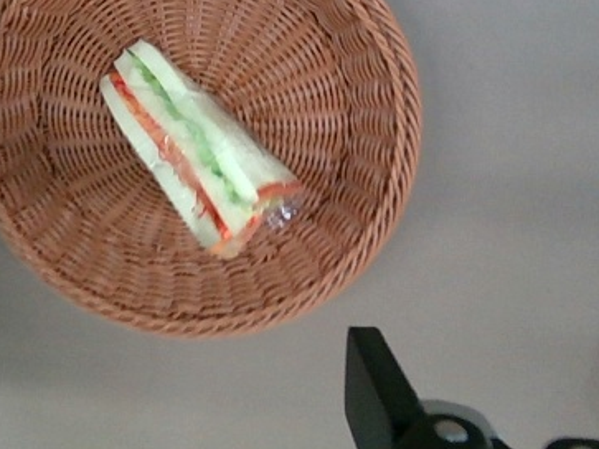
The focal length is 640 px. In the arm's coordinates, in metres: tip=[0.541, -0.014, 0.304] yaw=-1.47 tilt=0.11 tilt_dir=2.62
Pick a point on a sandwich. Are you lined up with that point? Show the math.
Sandwich: pixel (197, 151)
Spot straight below the gripper: (212, 123)
Error right in the picture ≈ -0.008 m
Error up in the picture ≈ -0.013 m
Picture right, in the arm's axes = (cos(yaw), sin(yaw)) = (cos(-1.47), sin(-1.47)) = (0.101, -0.995)
Picture up, in the arm's axes = (-sin(yaw), cos(yaw)) = (0.995, 0.101)
Move = error right · picture right + error up · picture up = -0.008 · (0.101, -0.995) + (-0.013) · (0.995, 0.101) = (-0.014, 0.007) m
New position = tip + move = (0.541, -0.014) + (-0.014, 0.007) = (0.527, -0.007) m
Length of the move = √((-0.014)² + 0.007²) = 0.016 m
Lined up (within 0.02 m)? 0.016 < 0.02, so yes
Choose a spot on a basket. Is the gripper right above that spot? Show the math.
Basket: pixel (340, 25)
Spot straight below the gripper: (212, 123)
Error right in the picture ≈ 0.080 m
Error up in the picture ≈ 0.052 m
Picture right, in the arm's axes = (cos(yaw), sin(yaw)) = (cos(-1.47), sin(-1.47)) = (0.101, -0.995)
Picture up, in the arm's axes = (-sin(yaw), cos(yaw)) = (0.995, 0.101)
Move = error right · picture right + error up · picture up = 0.080 · (0.101, -0.995) + 0.052 · (0.995, 0.101) = (0.060, -0.074) m
New position = tip + move = (0.541, -0.014) + (0.060, -0.074) = (0.601, -0.088) m
Length of the move = √(0.060² + (-0.074)²) = 0.095 m
Lined up (within 0.02 m)? 0.095 ≥ 0.02, so no
